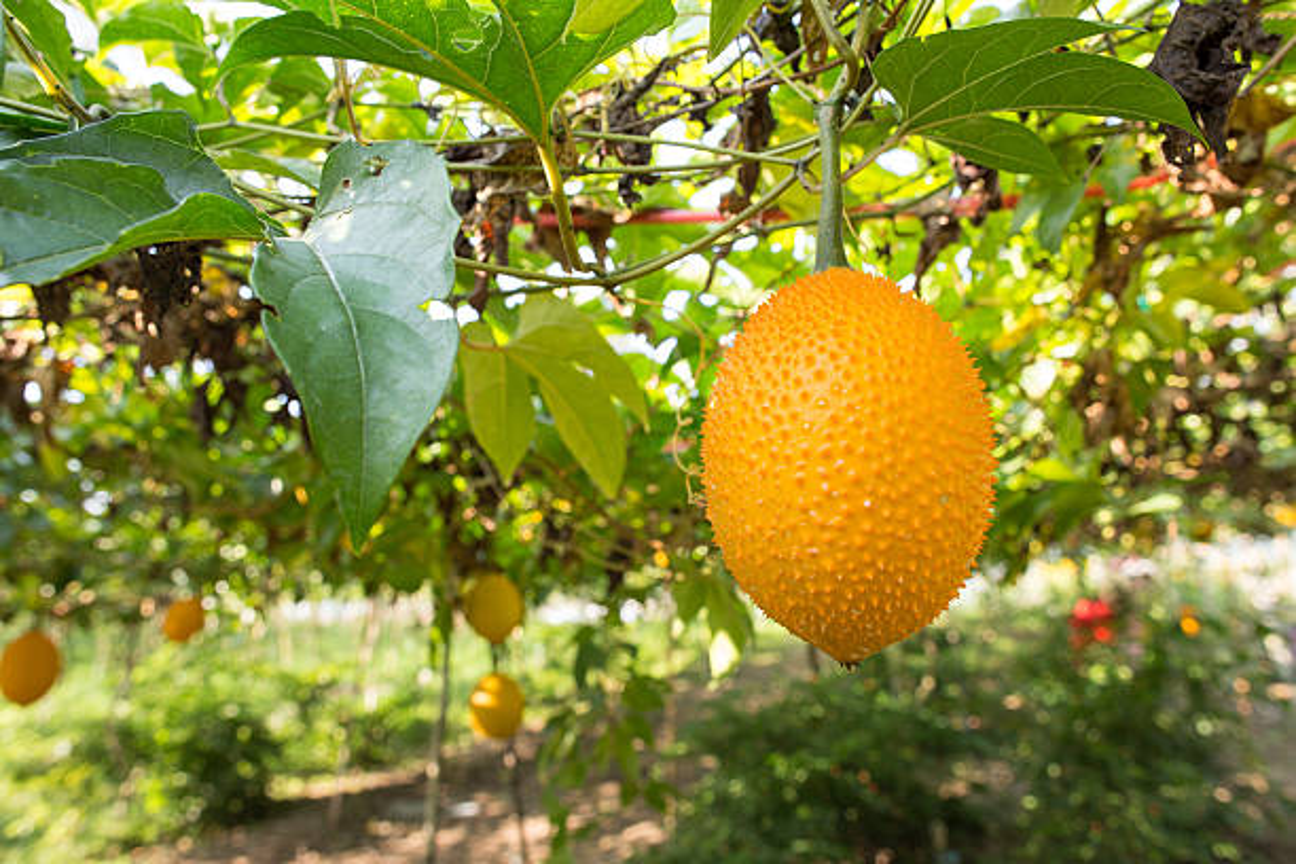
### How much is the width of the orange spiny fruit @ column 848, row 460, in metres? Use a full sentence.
The width across the orange spiny fruit @ column 848, row 460 works out to 0.11 m.

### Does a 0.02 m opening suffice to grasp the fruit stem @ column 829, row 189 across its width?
Yes.

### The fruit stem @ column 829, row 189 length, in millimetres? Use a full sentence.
From one end to the other, the fruit stem @ column 829, row 189 is roughly 70 mm.

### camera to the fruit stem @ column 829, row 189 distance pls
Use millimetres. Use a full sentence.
Measured from the camera, the fruit stem @ column 829, row 189 is 380 mm away.

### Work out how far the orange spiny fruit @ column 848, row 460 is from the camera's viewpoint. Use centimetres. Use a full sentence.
The orange spiny fruit @ column 848, row 460 has a depth from the camera of 35 cm.

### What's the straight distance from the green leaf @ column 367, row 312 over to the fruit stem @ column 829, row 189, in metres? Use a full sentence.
The straight-line distance between the green leaf @ column 367, row 312 and the fruit stem @ column 829, row 189 is 0.19 m.

